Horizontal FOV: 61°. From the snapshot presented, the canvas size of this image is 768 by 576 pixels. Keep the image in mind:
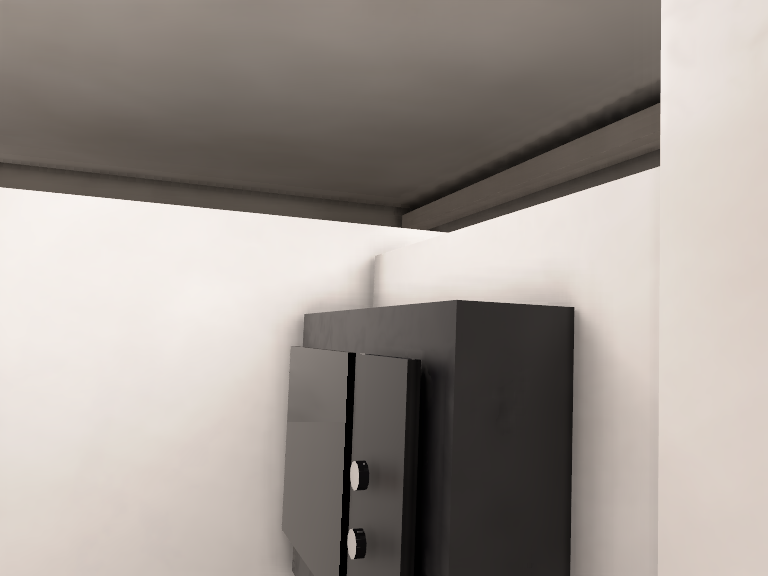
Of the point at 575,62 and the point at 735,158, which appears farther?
the point at 575,62

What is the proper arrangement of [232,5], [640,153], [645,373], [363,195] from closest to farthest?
[645,373] < [232,5] < [640,153] < [363,195]

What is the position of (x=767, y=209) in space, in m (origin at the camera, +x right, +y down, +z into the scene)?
(0.171, -0.035, 0.290)

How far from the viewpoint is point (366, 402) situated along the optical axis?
1.709 ft

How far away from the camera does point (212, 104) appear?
1344 millimetres

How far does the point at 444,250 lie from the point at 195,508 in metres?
0.42

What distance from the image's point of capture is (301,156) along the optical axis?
170.9cm

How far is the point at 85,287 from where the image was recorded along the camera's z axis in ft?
2.38

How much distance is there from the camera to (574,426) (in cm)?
44.0

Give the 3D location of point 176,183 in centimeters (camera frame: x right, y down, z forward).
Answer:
(-65.5, -33.0, 205.9)

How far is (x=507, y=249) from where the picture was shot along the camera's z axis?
53.7cm

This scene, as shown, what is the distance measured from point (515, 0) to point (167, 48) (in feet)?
1.88

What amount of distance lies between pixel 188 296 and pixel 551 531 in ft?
1.64

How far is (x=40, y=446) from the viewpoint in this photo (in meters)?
0.70

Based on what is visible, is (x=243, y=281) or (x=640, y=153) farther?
(x=640, y=153)

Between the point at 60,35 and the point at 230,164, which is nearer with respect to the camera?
the point at 60,35

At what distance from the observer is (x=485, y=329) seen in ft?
1.39

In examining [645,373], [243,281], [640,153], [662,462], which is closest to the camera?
[662,462]

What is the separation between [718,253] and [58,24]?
3.422ft

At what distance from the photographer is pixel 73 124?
1.51 metres

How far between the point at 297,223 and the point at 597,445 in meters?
0.50

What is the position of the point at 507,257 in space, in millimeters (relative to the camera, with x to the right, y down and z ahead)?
(101, -25, 536)

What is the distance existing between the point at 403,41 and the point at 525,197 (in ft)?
2.54
